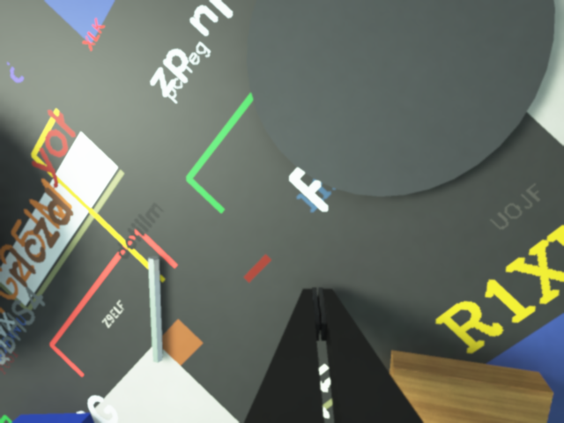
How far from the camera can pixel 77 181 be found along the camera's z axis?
0.527 ft

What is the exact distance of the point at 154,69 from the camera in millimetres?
139

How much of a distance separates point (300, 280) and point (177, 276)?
58 millimetres

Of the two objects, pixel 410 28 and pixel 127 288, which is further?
pixel 127 288

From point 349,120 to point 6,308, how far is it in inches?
8.25

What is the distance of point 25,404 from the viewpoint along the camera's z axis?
0.21 m

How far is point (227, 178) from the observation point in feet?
0.47

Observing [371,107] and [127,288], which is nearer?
[371,107]

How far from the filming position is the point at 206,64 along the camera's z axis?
0.13m

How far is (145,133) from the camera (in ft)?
0.48

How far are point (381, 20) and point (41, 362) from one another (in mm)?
239

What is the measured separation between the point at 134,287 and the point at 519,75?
0.579 feet

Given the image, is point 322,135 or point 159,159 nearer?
point 322,135

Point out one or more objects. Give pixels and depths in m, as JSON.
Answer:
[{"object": "block", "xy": [470, 390], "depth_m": 0.126}, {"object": "coaster", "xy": [395, 85], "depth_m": 0.116}]

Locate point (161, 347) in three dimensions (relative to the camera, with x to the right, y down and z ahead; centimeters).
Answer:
(-5.9, 6.7, 16.8)

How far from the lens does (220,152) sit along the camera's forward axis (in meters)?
0.14

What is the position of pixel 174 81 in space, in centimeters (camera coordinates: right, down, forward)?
(-4.4, -5.2, 13.9)

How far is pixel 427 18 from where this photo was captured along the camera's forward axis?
0.359ft
